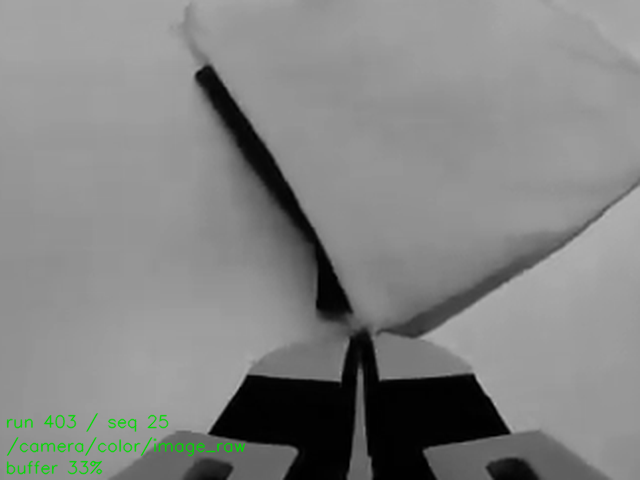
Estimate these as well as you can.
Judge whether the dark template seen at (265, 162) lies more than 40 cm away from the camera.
No.

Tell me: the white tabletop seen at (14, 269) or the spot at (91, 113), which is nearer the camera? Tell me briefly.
The white tabletop seen at (14, 269) is in front.

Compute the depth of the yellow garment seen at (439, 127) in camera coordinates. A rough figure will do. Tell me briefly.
The yellow garment seen at (439, 127) sits about 19 cm away.

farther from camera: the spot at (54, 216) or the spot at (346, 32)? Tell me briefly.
The spot at (346, 32) sits farther back.

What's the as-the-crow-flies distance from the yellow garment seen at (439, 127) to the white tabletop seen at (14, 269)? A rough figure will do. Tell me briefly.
roughly 20 cm

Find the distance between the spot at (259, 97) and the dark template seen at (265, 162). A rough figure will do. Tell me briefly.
Around 4 cm.

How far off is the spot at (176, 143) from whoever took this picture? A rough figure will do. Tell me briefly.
It's roughly 18 cm from the lens.

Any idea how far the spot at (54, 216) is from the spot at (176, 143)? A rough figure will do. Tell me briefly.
Roughly 6 cm.

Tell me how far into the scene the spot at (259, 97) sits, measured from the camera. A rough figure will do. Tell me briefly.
It's 19 cm away.

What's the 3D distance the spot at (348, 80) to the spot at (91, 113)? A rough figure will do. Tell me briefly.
Roughly 13 cm in a straight line.

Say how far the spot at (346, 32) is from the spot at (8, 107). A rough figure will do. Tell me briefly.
20 cm

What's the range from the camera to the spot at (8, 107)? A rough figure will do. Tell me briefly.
The depth is 17 cm.

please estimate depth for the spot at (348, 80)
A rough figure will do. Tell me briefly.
19 cm from the camera.

